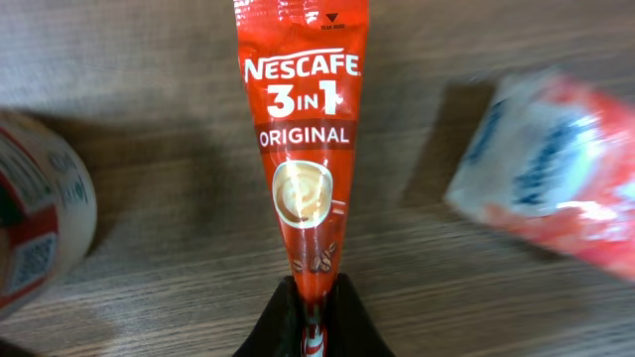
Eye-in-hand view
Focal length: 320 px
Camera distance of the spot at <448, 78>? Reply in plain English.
From the viewpoint of this photo, the spot at <448, 78> is 13 centimeters away.
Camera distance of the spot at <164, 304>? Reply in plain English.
From the viewpoint of this photo, the spot at <164, 304> is 13 centimeters away.
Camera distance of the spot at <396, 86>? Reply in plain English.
From the viewpoint of this photo, the spot at <396, 86> is 12 centimeters away.
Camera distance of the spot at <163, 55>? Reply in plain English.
From the viewpoint of this photo, the spot at <163, 55> is 11 centimeters away.
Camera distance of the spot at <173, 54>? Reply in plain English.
From the viewpoint of this photo, the spot at <173, 54> is 12 centimeters away.
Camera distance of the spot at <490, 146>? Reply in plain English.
From the viewpoint of this photo, the spot at <490, 146> is 11 centimeters away.
